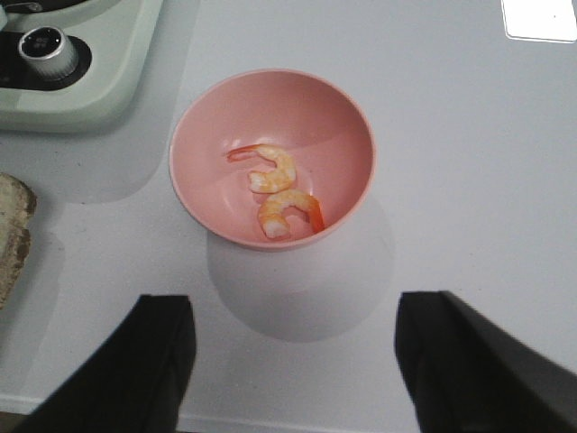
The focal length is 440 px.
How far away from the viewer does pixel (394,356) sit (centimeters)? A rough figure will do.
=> 29 centimeters
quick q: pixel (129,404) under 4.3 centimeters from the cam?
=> no
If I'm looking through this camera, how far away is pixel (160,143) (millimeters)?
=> 363 millimeters
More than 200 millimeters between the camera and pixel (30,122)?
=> yes
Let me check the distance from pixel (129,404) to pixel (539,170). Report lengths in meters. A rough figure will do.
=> 0.35 meters
